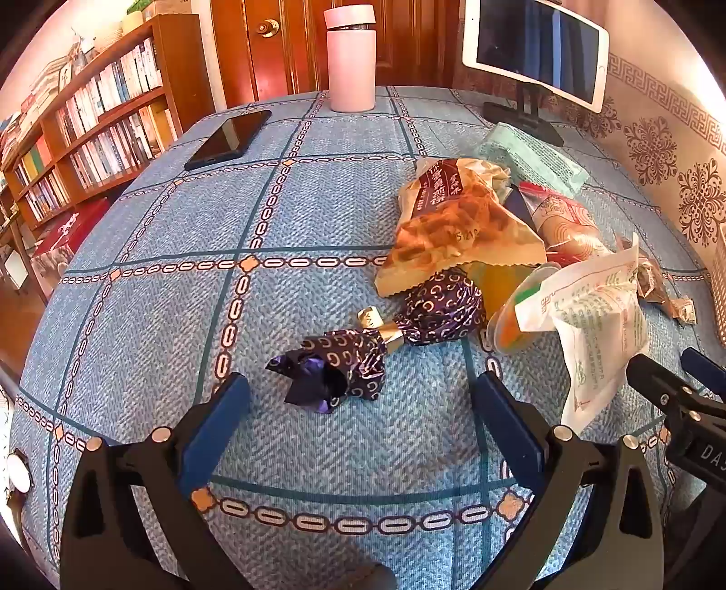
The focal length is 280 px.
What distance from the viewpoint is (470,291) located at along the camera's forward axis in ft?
0.35

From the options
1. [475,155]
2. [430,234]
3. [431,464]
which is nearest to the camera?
[431,464]

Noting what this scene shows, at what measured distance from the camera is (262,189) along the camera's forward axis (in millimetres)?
205

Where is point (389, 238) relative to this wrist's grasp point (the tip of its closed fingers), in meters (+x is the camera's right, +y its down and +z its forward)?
(0.017, -0.071, 0.035)

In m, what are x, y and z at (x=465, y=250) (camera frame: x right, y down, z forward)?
(0.043, -0.019, 0.108)

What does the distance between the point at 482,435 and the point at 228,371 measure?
116 millimetres

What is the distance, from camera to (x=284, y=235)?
17.0 cm

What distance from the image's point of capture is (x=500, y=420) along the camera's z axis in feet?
0.27

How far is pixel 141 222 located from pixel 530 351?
0.31m

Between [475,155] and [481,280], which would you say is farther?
[475,155]

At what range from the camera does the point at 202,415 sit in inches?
2.94

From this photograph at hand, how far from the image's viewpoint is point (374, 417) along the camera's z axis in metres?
0.10

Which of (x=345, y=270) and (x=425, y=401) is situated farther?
(x=345, y=270)

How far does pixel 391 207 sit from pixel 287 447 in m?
0.16

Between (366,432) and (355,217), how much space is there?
13.1 centimetres

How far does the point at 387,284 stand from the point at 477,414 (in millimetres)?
73

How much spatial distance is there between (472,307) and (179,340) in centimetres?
14.4

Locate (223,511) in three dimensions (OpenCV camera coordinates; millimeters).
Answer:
(-55, 86, 78)

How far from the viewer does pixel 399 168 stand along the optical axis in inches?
8.55

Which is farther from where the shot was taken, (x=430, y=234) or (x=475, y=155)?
(x=475, y=155)

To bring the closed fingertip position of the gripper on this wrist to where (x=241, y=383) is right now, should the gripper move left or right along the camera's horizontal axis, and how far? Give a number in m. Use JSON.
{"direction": "left", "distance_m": 0.047}

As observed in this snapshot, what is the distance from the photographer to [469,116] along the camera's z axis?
330 mm

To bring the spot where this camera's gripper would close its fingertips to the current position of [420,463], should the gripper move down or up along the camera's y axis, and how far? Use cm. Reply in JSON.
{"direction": "down", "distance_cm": 2.9}

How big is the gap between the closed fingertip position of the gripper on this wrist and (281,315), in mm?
47

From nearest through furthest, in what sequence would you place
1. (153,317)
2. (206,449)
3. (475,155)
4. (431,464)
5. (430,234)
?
1. (206,449)
2. (431,464)
3. (430,234)
4. (153,317)
5. (475,155)

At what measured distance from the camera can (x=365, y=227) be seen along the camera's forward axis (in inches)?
6.78

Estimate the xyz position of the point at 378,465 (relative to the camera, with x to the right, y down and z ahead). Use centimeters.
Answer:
(0.7, 6.4, 9.3)
